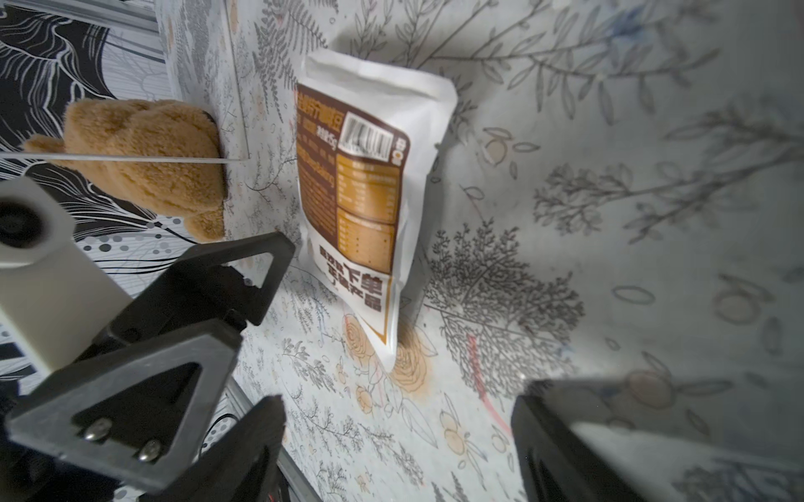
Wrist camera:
### Is the brown teddy bear within a radius of 190 mm around the gripper fingertips?
No

